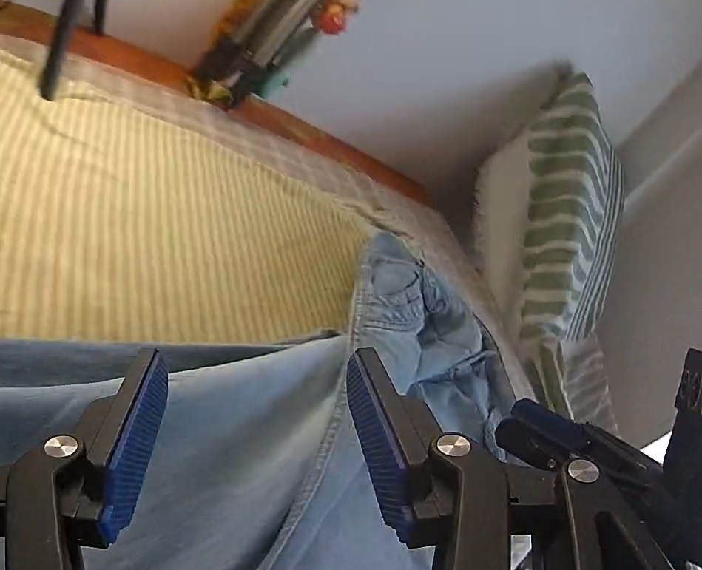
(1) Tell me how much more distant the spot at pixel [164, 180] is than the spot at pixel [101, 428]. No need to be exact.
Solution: ~11 inches
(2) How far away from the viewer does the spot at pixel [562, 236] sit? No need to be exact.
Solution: ~29 inches
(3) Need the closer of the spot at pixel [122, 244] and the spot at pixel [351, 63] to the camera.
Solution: The spot at pixel [122, 244]
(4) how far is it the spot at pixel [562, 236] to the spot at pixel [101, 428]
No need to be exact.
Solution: ~31 inches
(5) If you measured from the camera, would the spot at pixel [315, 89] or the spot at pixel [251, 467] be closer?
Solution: The spot at pixel [251, 467]
